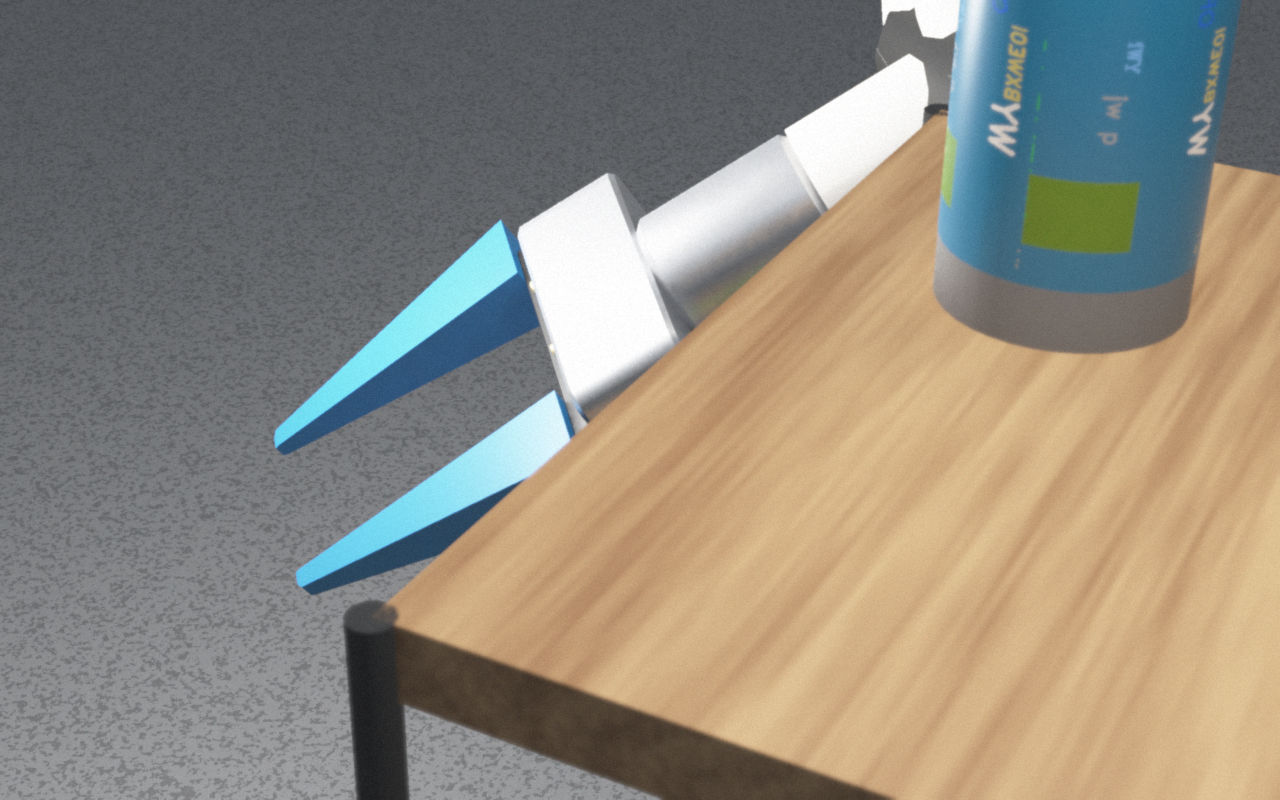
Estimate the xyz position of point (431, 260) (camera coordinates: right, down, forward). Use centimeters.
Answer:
(-16.5, -11.0, 156.9)

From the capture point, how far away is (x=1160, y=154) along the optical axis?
1.372ft

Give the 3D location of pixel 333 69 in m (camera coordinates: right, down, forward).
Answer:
(-0.300, -0.323, 1.942)

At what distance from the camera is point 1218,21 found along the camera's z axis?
0.410 m

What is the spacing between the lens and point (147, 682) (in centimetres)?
109.6

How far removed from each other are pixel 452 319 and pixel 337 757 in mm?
402

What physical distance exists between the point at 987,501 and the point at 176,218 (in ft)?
4.382

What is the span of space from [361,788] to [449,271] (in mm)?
387

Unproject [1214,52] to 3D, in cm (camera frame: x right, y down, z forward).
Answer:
(12.0, -7.2, 41.4)

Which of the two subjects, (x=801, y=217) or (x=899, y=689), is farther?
(x=801, y=217)

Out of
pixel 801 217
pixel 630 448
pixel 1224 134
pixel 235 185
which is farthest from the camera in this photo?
pixel 1224 134

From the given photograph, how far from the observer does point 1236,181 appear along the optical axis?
52.5cm

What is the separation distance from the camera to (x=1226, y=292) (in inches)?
18.41

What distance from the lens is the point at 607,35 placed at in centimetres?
203.9

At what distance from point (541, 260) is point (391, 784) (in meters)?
0.353

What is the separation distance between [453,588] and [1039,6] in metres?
0.170

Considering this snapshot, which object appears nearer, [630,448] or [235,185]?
[630,448]

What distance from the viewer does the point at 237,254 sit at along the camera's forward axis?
1.574 m

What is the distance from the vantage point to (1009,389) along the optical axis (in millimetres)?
425

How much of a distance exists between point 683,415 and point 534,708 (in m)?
0.093

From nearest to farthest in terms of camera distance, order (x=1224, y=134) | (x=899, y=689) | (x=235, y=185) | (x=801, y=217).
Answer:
(x=899, y=689) < (x=801, y=217) < (x=235, y=185) < (x=1224, y=134)

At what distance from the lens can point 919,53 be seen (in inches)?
25.73

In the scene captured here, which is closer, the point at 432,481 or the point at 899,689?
the point at 899,689
